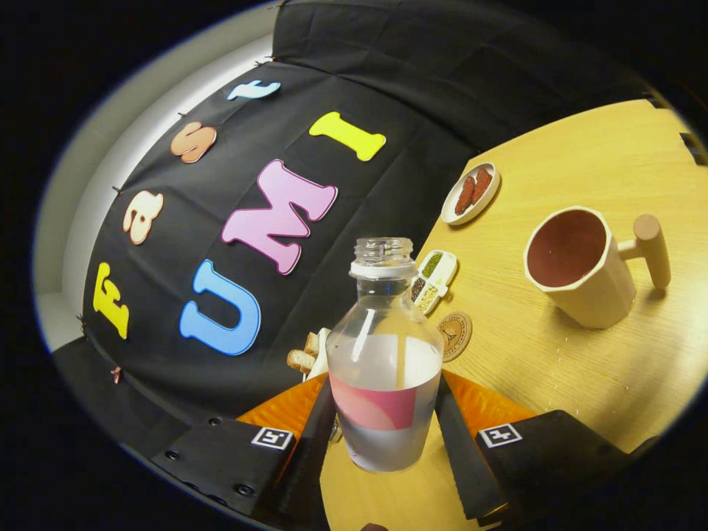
Q1. How far away does the spot at pixel [371, 150] sit from the point where this was shot?
A1. 0.815m

Q2. How far away does the wooden table at [574, 369] sit from the point where this was shot?
A2. 0.147m

Q3. How far away does the round brown coaster at [456, 335] sit from the point where this was shot?
A3. 0.365m

Q4. How far away does the cream cup at [577, 265] sit from the point where this was shot?
A4. 0.163m

Q5. How far away does the spot at pixel [423, 425] sit from the point where this was shot?
A5. 0.106m

Q6. How far away does the spot at pixel [447, 397] sit from the point where this was shot?
A6. 0.101m

Q7. If you measured straight from the round brown coaster at [456, 335] to the spot at pixel [368, 301] with a ruler, what would you get?
A7. 0.326m

Q8. If you measured from the camera, would the spot at pixel [316, 243] or the spot at pixel [368, 301] be closer?
A8. the spot at pixel [368, 301]

